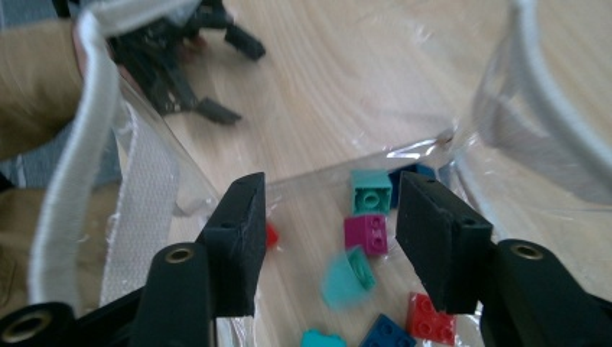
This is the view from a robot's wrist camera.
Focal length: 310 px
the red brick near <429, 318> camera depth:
23.4cm
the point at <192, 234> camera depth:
27.9cm
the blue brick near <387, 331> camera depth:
24.2cm
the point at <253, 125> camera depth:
31.1cm
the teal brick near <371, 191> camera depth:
25.9cm
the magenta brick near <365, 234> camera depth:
24.6cm
